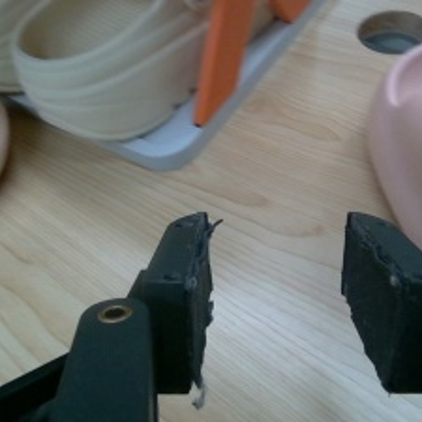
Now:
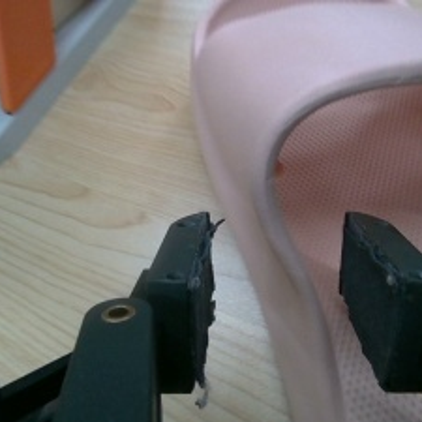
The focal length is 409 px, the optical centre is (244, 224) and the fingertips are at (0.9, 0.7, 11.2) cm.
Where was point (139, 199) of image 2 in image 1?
[315, 214]
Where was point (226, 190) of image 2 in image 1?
[419, 220]
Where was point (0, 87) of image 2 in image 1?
[198, 103]
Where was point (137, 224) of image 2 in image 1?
[315, 235]
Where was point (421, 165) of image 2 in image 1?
out of view
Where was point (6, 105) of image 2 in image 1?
[199, 120]
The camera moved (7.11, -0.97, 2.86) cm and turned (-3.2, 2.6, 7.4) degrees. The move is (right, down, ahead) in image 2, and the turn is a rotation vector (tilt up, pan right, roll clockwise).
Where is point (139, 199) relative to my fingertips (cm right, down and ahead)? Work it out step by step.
Match in image 1: (315, 214)
Lens distortion: small
With the camera's turn undone = (315, 214) rotated by (3.2, -2.6, -7.4) degrees = (293, 183)
Shift in x = 293 - 139 = 154 px
Pixels from centre = 293 - 244 = 49 px
Depth = (focal length * move right - pixels from centre * move ahead) / shift = (409 * 7.11 - 49 * 2.86) / 154 = (2907.99 - 140.14) / 154 = 2767.85 / 154 = 18.0 cm
Right of the camera = (x - centre x) * depth / focal length = (139 - 244) * 18.0 / 409 = -4.6 cm
Down from the camera = (y - centre y) * depth / focal length = (199 - 224) * 18.0 / 409 = -1.1 cm
From the fingertips = (right, down, depth) - fingertips = (-4.6, -1.1, 18.0) - (0.9, 0.7, 11.2) = (-5.5, -1.8, 6.8) cm
Would closing now pinch that exact spot? no
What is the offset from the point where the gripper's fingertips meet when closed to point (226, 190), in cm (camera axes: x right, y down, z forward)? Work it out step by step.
Match in image 1: (419, 220)
Lens distortion: small
With the camera's turn undone = (419, 220) rotated by (3.2, -2.6, -7.4) degrees = (395, 176)
Shift in x = 395 - 226 = 169 px
Pixels from centre = 395 - 244 = 151 px
Depth = (focal length * move right - pixels from centre * move ahead) / shift = (409 * 7.11 - 151 * 2.86) / 169 = (2907.99 - 431.86) / 169 = 2476.13 / 169 = 14.7 cm
Right of the camera = (x - centre x) * depth / focal length = (226 - 244) * 14.7 / 409 = -0.6 cm
Down from the camera = (y - centre y) * depth / focal length = (190 - 224) * 14.7 / 409 = -1.2 cm
From the fingertips = (right, down, depth) - fingertips = (-0.6, -1.2, 14.7) - (0.9, 0.7, 11.2) = (-1.5, -1.9, 3.5) cm
Would closing now pinch that exact spot? no
